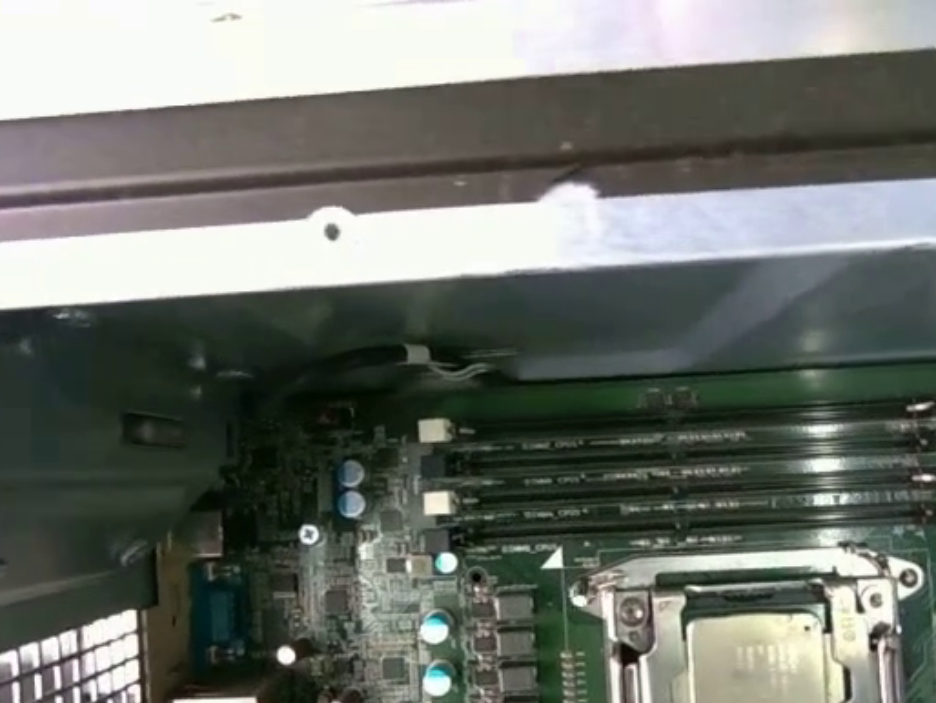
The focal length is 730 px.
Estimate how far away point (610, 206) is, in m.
0.069
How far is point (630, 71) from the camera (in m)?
0.068
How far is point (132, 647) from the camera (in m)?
0.180
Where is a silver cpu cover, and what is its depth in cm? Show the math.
Position in the image: (758, 692)
Edges: (609, 689), (902, 675)
Span in pixels = √((902 - 609)² + (689 - 675)²) = 293 px
Actual span ≈ 8.3 cm
Depth = focal length · actual span / span in pixels = 730 · 8.3 / 293 = 20.7 cm
